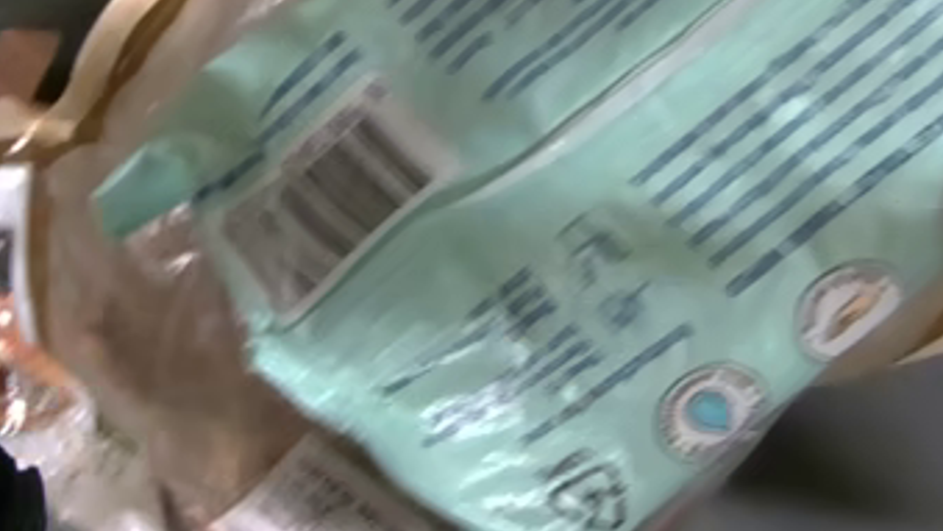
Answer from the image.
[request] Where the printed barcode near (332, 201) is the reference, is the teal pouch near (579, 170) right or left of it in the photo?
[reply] right
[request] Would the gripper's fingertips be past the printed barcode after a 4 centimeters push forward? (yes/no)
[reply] yes
